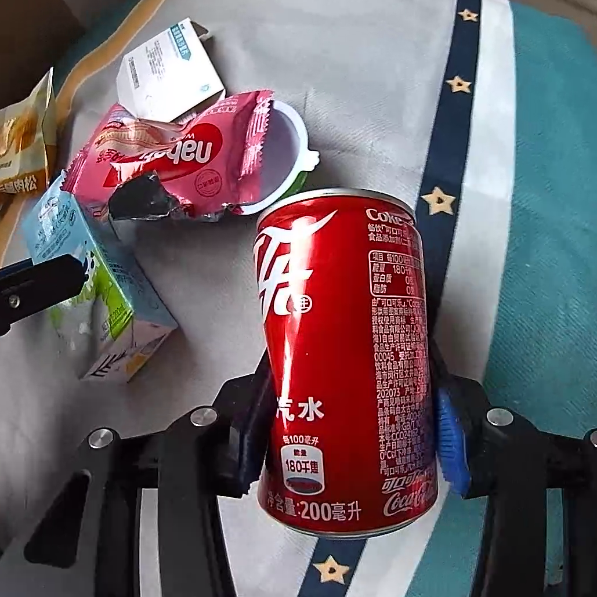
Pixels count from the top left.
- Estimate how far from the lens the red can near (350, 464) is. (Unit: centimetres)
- The camera is 7.5cm from the red can near (350, 464).
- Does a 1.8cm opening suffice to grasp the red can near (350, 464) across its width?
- no
